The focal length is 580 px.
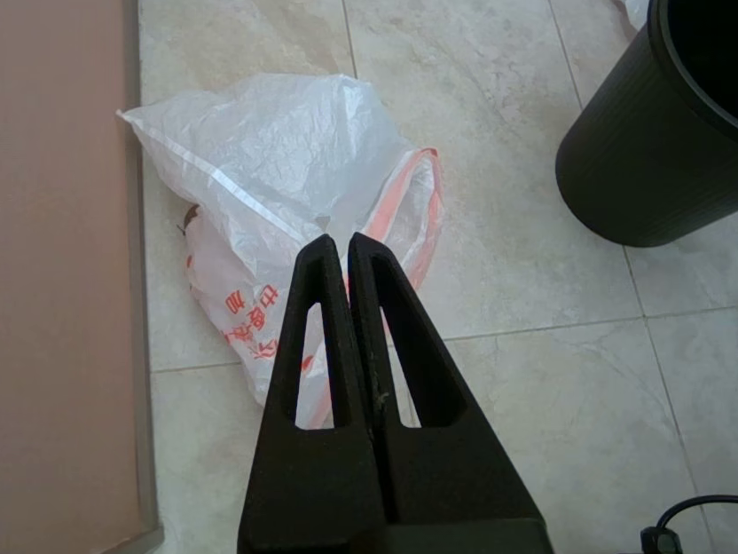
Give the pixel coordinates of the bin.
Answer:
[721,102]

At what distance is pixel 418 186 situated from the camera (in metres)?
0.729

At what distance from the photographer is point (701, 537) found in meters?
0.687

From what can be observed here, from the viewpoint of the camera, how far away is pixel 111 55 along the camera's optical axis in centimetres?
64.9

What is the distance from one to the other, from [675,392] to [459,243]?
0.306 m

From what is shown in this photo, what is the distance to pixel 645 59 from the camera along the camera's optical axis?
0.556 m

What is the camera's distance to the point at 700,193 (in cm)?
61.6

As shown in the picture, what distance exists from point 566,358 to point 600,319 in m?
0.068

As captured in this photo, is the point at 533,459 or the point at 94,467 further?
the point at 533,459

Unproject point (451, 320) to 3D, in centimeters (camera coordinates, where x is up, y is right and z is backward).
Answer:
(-5.3, 9.7, -72.2)

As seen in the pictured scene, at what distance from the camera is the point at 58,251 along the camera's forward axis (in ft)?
1.464

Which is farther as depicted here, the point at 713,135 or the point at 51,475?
the point at 713,135

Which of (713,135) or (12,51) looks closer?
(12,51)

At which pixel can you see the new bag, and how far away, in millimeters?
(278, 155), 568 millimeters

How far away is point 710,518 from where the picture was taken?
69.4cm

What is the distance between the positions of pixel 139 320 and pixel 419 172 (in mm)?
375

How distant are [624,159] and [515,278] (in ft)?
0.602

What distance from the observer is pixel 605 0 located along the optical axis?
0.935 m

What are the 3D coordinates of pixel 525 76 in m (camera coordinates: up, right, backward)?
(0.285, 0.218, -0.862)
